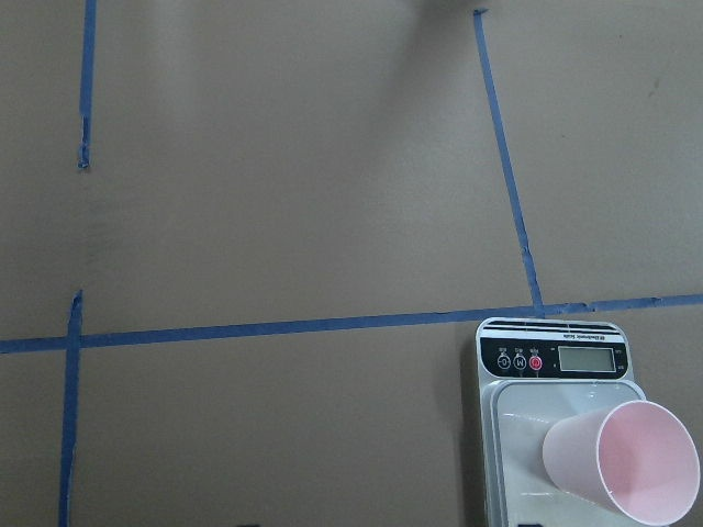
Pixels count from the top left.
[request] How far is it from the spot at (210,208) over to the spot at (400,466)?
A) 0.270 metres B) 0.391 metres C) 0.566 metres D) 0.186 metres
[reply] A
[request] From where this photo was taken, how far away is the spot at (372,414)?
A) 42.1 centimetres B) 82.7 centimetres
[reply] A
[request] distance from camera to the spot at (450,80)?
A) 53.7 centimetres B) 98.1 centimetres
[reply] A
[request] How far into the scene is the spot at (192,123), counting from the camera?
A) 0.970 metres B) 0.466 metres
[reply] B
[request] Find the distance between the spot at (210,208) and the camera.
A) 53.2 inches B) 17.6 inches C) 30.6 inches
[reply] B
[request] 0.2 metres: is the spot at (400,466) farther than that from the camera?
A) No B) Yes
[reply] B
